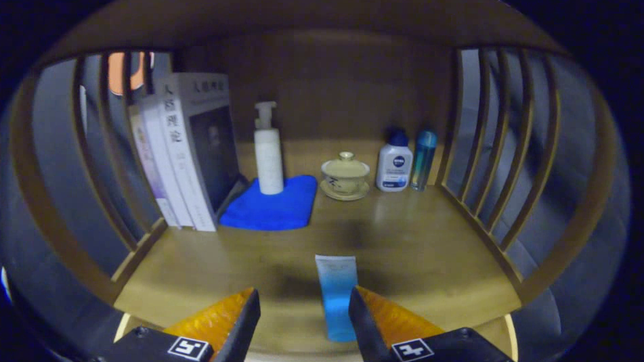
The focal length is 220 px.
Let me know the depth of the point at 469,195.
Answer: 12.8 inches
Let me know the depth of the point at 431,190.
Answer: 16.0 inches
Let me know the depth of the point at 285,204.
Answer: 13.1 inches
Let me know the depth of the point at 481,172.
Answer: 11.7 inches
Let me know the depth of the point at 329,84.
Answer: 13.3 inches
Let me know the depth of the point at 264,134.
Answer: 13.2 inches
